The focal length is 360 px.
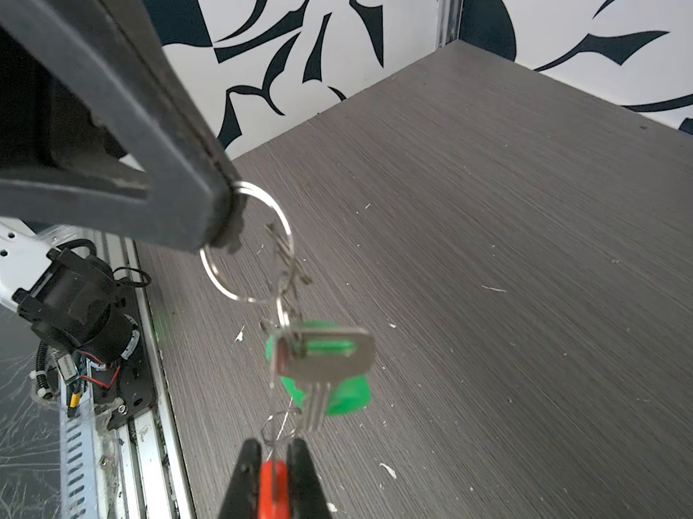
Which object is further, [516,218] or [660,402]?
[516,218]

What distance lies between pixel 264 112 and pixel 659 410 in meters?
0.656

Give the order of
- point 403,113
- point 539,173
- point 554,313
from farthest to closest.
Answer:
point 403,113
point 539,173
point 554,313

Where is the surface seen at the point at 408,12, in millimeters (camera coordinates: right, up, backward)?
(112, 456, -739)

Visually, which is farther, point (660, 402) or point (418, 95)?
point (418, 95)

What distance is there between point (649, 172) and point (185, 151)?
1.980 ft

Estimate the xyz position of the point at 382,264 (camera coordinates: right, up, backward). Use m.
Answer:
(0.039, -0.006, -0.470)

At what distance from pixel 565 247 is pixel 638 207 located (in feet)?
0.324

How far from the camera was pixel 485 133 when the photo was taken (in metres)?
0.596

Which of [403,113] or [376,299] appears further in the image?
[403,113]

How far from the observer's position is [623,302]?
16.70 inches

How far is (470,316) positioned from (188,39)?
0.554 meters

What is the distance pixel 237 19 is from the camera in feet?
1.838

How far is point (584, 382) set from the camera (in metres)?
0.381

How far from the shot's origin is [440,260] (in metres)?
0.468

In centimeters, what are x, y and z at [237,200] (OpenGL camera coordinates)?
(-2.2, 1.1, -6.9)

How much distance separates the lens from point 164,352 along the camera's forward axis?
0.420 meters

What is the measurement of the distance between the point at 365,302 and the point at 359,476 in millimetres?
170

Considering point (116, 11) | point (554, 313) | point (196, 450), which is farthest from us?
point (554, 313)

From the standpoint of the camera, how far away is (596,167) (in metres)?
0.534

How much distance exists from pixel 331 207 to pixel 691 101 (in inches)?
18.72

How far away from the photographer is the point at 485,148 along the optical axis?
22.62 inches

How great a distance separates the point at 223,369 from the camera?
0.403 m
